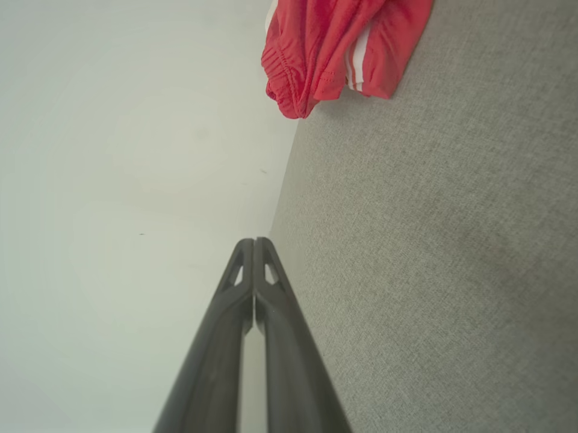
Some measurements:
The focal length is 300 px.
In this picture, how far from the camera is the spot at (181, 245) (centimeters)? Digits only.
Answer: 66.9
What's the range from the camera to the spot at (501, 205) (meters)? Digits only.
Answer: 0.142
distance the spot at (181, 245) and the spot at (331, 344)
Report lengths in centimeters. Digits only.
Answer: 50.7
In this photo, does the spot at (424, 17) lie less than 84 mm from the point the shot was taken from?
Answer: no
